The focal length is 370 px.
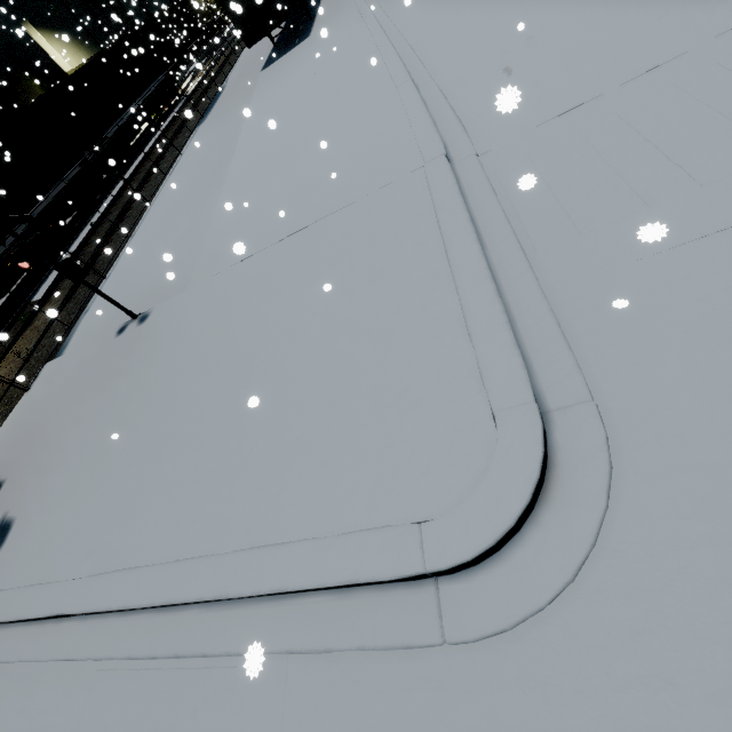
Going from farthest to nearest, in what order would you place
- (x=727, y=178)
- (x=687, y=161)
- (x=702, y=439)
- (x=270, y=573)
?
(x=687, y=161)
(x=727, y=178)
(x=270, y=573)
(x=702, y=439)

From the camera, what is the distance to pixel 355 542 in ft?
9.46

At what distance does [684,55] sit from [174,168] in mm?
16493

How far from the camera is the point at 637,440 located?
261 centimetres

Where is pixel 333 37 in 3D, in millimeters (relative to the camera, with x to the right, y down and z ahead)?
(-1205, -12157, 13531)

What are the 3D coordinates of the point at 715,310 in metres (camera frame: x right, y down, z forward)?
(2.70, -0.43, 2.83)

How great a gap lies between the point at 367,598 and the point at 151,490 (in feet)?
10.1

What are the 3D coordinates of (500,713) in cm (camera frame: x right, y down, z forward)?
(81, 209, 220)

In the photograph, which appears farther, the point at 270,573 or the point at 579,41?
the point at 579,41

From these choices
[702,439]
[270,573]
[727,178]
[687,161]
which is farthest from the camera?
[687,161]

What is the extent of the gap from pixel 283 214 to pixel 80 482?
5185mm

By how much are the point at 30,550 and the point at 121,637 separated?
8.08ft

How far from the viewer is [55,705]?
3.75 meters

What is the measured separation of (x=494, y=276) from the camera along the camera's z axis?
3945 millimetres

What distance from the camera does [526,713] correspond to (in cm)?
215

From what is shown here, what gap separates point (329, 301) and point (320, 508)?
2627 millimetres

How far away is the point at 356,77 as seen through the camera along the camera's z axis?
31.3 ft

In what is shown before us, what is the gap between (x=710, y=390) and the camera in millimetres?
2562

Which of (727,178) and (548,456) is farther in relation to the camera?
(727,178)

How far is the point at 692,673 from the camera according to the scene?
6.37 feet

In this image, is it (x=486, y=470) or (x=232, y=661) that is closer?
(x=486, y=470)

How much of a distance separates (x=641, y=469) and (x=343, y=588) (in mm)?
2375

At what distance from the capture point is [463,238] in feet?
13.7
